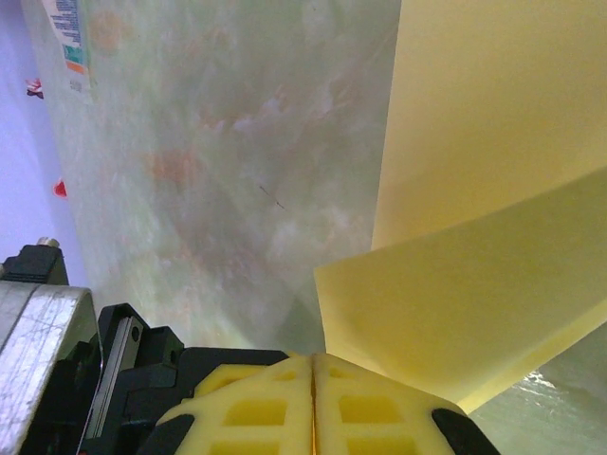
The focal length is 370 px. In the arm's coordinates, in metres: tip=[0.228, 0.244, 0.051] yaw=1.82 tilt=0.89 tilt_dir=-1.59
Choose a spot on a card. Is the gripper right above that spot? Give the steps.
Card: at (71, 39)
Going straight down, the gripper lands at: (400, 326)
Offset right in the picture ~ -0.370 m
Offset up in the picture ~ 0.160 m
Picture right, in the arm's axes = (cos(yaw), sin(yaw)) = (cos(1.82), sin(1.82)) = (-0.247, 0.969)
Picture up, in the arm's axes = (-sin(yaw), cos(yaw)) = (-0.969, -0.247)
Move = offset right * picture right + offset up * picture up = -0.370 * (-0.247, 0.969) + 0.160 * (-0.969, -0.247) = (-0.064, -0.398) m
Goal = tip + move = (0.228, 0.244) + (-0.064, -0.398) = (0.164, -0.154) m
Length of the move = sqrt((-0.064)**2 + (-0.398)**2) = 0.403 m
Lined up (within 0.02 m)? 0.403 >= 0.02, so no
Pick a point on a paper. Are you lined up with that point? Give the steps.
Paper: at (493, 124)
Going straight down, the gripper lands at: (400, 326)
Offset right in the picture ~ 0.023 m
Offset up in the picture ~ 0.060 m
Picture right, in the arm's axes = (cos(yaw), sin(yaw)) = (cos(1.82), sin(1.82)) = (-0.247, 0.969)
Picture up, in the arm's axes = (-sin(yaw), cos(yaw)) = (-0.969, -0.247)
Move = offset right * picture right + offset up * picture up = 0.023 * (-0.247, 0.969) + 0.060 * (-0.969, -0.247) = (-0.064, 0.007) m
Goal = tip + move = (0.228, 0.244) + (-0.064, 0.007) = (0.164, 0.251) m
Length of the move = sqrt((-0.064)**2 + 0.007**2) = 0.064 m
Lined up (within 0.02 m)? 0.064 >= 0.02, so no
